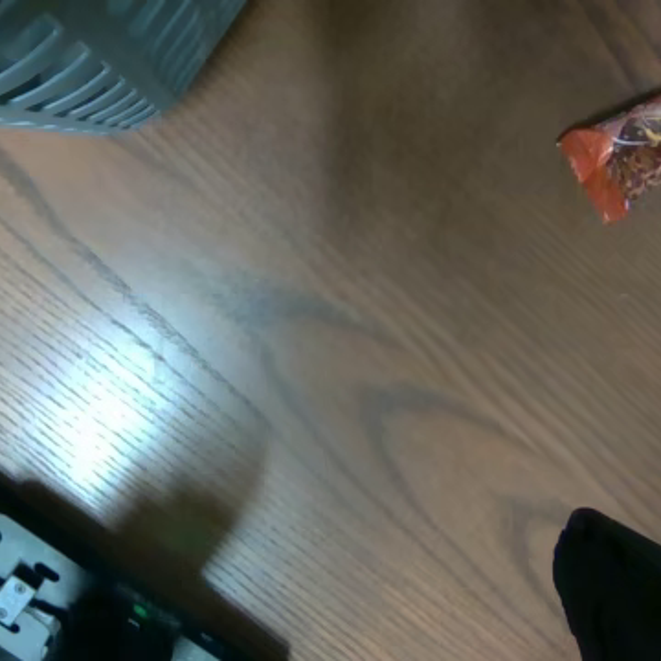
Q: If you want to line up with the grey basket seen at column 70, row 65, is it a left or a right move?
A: Left.
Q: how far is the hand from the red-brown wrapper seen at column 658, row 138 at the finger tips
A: 31.8 cm.
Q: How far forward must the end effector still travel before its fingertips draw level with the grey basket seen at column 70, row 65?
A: 8.5 cm.
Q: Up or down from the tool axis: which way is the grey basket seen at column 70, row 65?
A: Up.
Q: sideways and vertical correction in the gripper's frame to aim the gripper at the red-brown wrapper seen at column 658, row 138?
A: Right: 20.0 cm, up: 2.8 cm.
